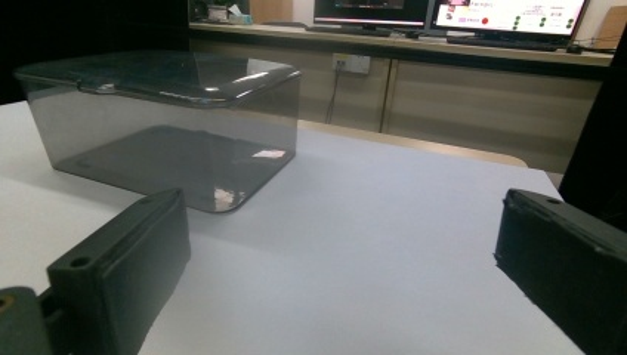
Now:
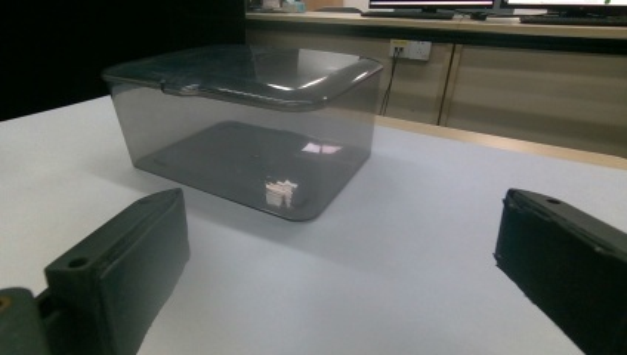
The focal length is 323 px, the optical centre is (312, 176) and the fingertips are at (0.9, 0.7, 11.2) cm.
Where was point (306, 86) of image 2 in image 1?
[221, 86]
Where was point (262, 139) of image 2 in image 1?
[188, 141]
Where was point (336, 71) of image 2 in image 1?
[254, 75]
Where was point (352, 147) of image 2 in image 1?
[275, 146]
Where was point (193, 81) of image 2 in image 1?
[110, 80]
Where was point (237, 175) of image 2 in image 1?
[160, 173]
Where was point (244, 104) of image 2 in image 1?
[158, 102]
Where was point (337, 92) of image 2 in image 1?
[251, 92]
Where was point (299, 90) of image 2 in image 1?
[213, 90]
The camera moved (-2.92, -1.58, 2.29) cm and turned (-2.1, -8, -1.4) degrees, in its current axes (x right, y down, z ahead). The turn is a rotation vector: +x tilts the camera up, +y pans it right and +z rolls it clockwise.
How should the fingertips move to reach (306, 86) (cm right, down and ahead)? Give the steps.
Same point in image 1: (221, 86)
Lens distortion: small
Without the rotation = (221, 86) rotated by (2.1, 8, 1.4) degrees = (270, 74)
Disparity in x = 270 - 306 = -36 px
Pixels from centre = 270 - 312 = -42 px
Depth = (focal length · move right - pixels from centre · move ahead) / disparity = (323 · (-2.92) - (-42) · 2.29) / (-36) = (-943.16 - (-96.18)) / (-36) = -846.98 / (-36) = 23.5 cm
Right of the camera = (x - centre x) · depth / focal length = (306 - 312) · 23.5 / 323 = -0.4 cm
Down from the camera = (y - centre y) · depth / focal length = (86 - 176) · 23.5 / 323 = -6.5 cm
Offset = (right, down, depth) - fingertips = (-0.4, -6.5, 23.5) - (0.9, 0.7, 11.2) = (-1.3, -7.2, 12.3) cm
Would the fingertips close on that exact spot? no
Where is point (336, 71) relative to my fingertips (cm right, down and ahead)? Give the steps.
Same point in image 1: (254, 75)
Lens distortion: small
Without the rotation = (254, 75) rotated by (2.1, 8, 1.4) degrees = (302, 63)
Disparity in x = 302 - 336 = -34 px
Pixels from centre = 302 - 312 = -10 px
Depth = (focal length · move right - pixels from centre · move ahead) / disparity = (323 · (-2.92) - (-10) · 2.29) / (-34) = (-943.16 - (-22.9)) / (-34) = -920.26 / (-34) = 27.1 cm
Right of the camera = (x - centre x) · depth / focal length = (336 - 312) · 27.1 / 323 = 2.0 cm
Down from the camera = (y - centre y) · depth / focal length = (71 - 176) · 27.1 / 323 = -8.8 cm
Offset = (right, down, depth) - fingertips = (2.0, -8.8, 27.1) - (0.9, 0.7, 11.2) = (1.1, -9.5, 15.9) cm
Would the fingertips close on that exact spot? no
